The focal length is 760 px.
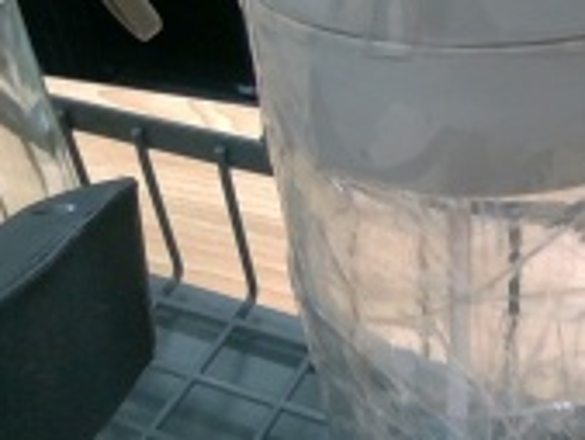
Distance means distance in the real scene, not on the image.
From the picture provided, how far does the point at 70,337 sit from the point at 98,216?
13 millimetres

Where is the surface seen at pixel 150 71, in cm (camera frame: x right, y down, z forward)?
(-27.1, -29.7, 155.5)

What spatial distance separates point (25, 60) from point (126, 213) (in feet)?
0.266

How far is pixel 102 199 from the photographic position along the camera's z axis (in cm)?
8.7

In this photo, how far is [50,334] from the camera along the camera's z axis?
0.077 m

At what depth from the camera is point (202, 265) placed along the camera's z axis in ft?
1.054

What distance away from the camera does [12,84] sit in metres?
0.153

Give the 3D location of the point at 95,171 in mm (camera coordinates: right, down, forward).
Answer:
(-91, -24, 385)

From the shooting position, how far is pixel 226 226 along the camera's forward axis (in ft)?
1.108

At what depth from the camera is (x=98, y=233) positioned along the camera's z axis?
0.276 ft

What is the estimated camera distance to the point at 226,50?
1.460 meters

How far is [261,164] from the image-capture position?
207mm

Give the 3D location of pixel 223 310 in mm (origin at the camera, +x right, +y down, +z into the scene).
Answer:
(-20, 27, 244)

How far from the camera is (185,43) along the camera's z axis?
1480 millimetres
